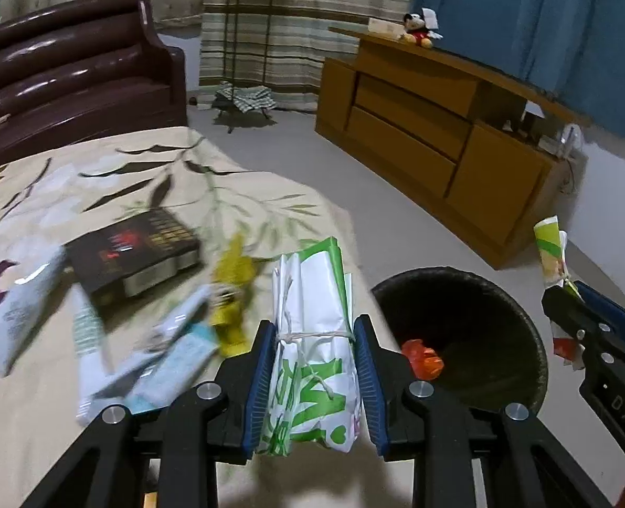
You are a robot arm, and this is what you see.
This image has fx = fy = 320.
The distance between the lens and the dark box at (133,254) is 0.185 meters.
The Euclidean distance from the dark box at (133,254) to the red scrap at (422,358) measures 0.395 meters.
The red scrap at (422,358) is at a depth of 0.427 meters.
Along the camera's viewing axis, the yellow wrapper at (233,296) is 0.178 meters out.
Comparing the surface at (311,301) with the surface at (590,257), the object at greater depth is the surface at (590,257).
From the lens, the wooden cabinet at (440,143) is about 1.214 meters away.
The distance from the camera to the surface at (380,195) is 1.479 meters.
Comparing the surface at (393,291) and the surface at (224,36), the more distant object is the surface at (224,36).
